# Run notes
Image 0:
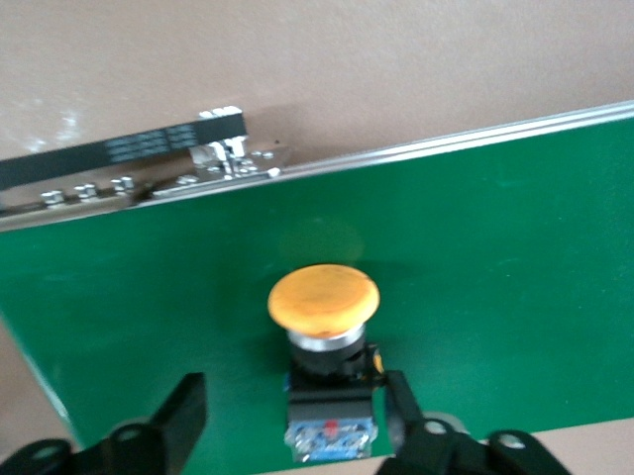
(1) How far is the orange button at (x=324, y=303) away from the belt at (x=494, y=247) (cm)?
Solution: I'd say 7.1 cm.
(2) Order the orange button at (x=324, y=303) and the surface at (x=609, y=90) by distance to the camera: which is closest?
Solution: The orange button at (x=324, y=303).
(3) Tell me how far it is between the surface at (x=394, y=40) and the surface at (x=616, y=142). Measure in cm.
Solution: Just about 10.7 cm.
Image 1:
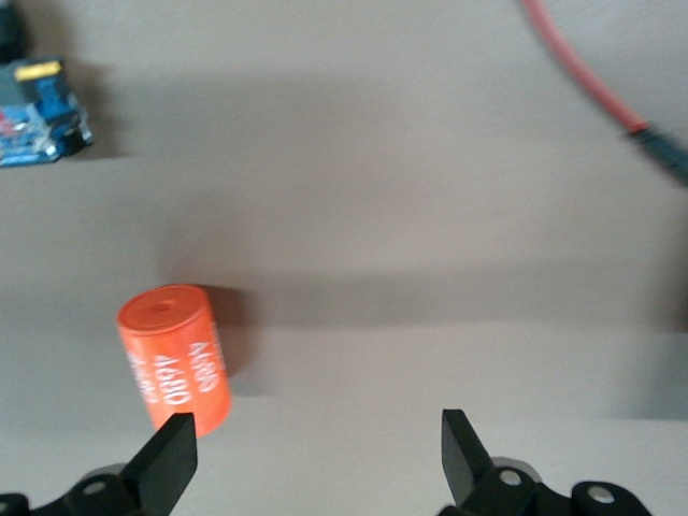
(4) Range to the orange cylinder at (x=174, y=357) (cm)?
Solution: The orange cylinder at (x=174, y=357) sits about 21.5 cm away.
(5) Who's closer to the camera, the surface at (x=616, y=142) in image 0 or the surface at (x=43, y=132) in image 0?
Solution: The surface at (x=616, y=142) in image 0 is in front.
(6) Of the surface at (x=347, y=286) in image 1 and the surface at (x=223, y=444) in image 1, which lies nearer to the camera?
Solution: The surface at (x=347, y=286) in image 1 is in front.
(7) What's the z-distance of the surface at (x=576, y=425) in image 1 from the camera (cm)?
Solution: Roughly 27.6 cm.
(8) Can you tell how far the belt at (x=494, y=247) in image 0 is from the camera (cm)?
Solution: Looks like 15.0 cm.
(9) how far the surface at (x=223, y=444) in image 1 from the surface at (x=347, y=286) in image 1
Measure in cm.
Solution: The distance is about 16.8 cm.
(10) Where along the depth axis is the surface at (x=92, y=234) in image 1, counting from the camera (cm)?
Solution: It's roughly 23.0 cm from the lens.
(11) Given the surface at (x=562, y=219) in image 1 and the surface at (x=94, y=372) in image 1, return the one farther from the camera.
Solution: The surface at (x=94, y=372) in image 1 sits farther back.
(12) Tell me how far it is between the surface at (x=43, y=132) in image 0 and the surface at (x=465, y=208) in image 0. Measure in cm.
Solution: Estimated: 21.2 cm.
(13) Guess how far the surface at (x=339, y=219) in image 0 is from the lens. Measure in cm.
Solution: Roughly 14.5 cm from the viewpoint.
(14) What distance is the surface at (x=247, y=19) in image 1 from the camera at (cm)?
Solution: 17.6 cm or so.
